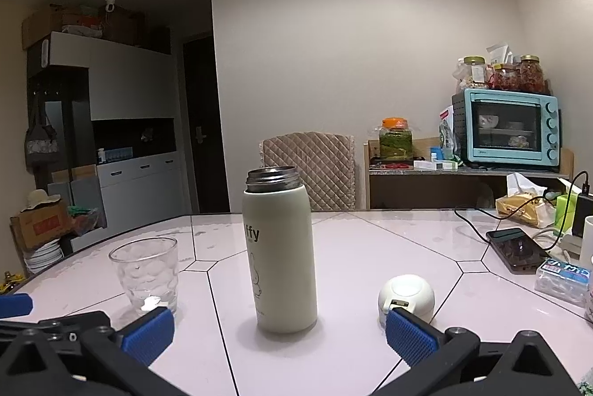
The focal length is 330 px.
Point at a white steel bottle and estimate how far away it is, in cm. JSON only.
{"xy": [276, 202], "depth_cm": 29.3}
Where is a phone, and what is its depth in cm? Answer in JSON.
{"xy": [515, 246], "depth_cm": 44.3}
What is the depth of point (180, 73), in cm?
315.6
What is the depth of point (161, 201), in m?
2.993
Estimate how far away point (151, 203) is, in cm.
286.3
